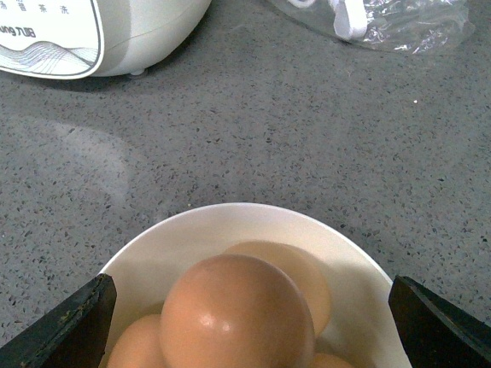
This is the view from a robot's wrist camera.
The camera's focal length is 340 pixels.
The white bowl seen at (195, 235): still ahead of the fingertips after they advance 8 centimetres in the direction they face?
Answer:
no
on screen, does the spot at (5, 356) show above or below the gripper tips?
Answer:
below
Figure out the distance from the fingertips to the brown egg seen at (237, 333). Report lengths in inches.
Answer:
0.9 inches
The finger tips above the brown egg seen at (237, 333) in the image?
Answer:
yes
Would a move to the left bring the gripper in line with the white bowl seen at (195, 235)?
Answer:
yes
